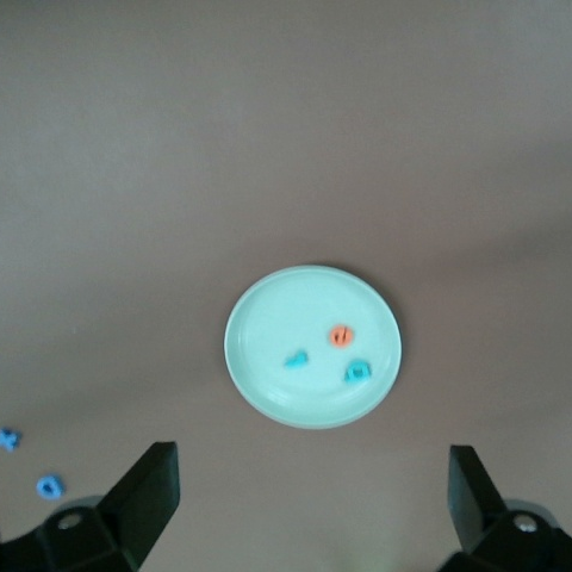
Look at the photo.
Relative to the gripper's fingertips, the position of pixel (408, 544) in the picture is lower.
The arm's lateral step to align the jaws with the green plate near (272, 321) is 7.2 centimeters to the left.
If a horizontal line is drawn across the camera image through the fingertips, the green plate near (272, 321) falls above it.
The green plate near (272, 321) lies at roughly 52.3 centimeters from the camera.
